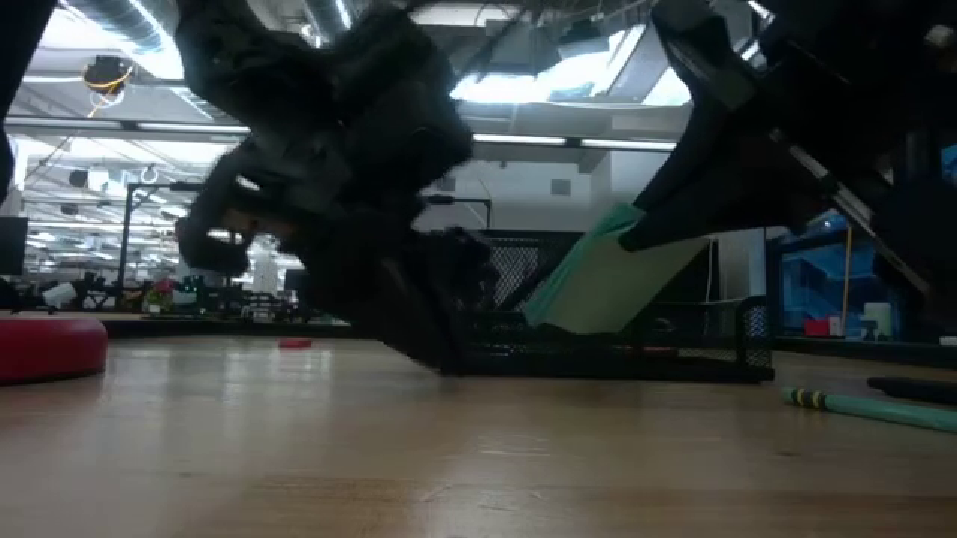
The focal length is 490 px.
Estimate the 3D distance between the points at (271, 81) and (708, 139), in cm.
26.7
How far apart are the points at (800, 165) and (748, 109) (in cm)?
3.6
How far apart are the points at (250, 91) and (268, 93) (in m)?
0.014
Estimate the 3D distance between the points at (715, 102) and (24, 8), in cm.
50.1
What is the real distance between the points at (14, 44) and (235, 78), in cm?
22.9
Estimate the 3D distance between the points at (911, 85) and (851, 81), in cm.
2.2
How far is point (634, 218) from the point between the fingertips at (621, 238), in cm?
1.3
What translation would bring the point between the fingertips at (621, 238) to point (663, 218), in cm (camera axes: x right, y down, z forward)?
1.4, -0.8, -1.9
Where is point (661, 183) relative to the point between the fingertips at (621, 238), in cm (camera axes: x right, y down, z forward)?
1.5, -2.5, -1.4
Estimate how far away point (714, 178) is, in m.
0.214
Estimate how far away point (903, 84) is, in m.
0.143
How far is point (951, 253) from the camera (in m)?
0.149
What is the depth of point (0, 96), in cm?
38.3
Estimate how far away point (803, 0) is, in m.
0.150
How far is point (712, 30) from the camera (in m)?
0.235
